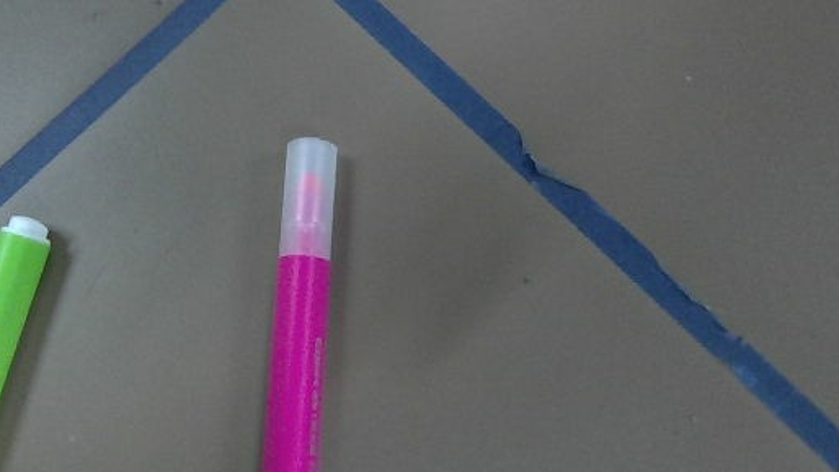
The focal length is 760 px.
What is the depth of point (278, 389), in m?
0.212
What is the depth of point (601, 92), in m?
0.230
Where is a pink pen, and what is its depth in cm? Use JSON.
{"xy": [304, 265], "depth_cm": 21.5}
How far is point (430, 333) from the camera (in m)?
0.222
